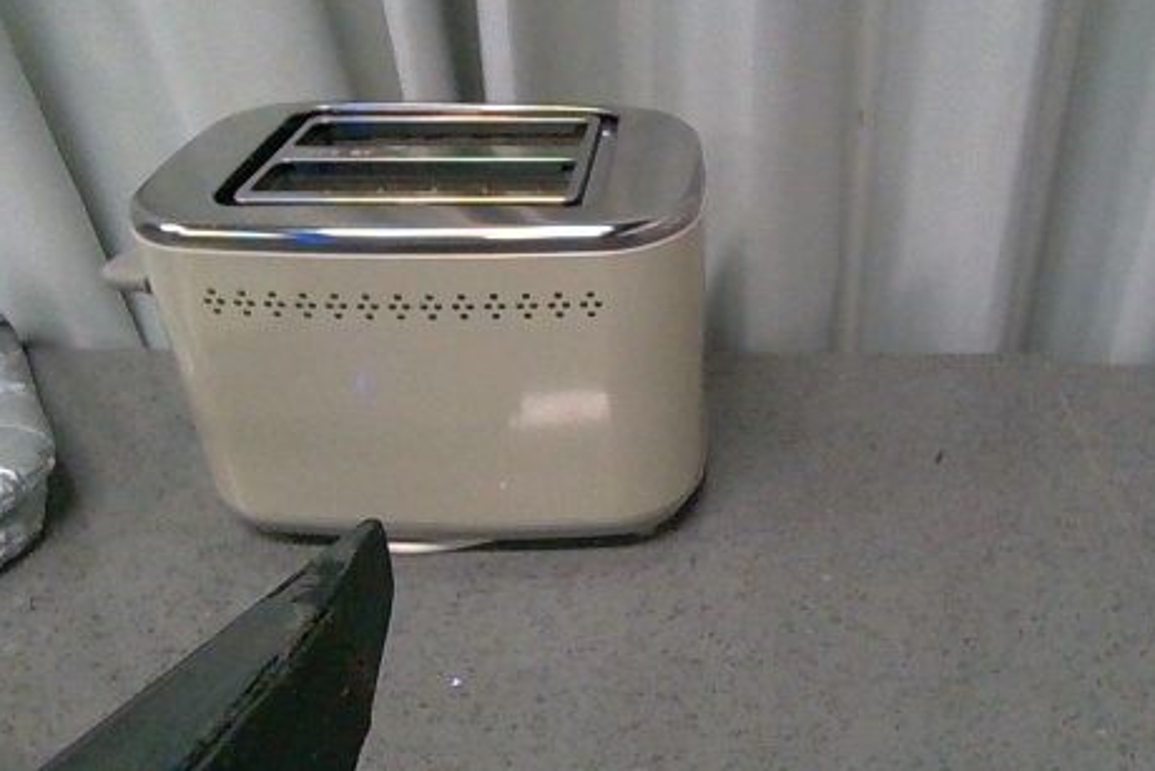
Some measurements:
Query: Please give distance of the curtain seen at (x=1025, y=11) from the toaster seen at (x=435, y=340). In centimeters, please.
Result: roughly 35.5 cm
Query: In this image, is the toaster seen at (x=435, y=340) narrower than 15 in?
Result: yes
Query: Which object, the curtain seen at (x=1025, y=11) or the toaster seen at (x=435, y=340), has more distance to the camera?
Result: The curtain lies farther out.
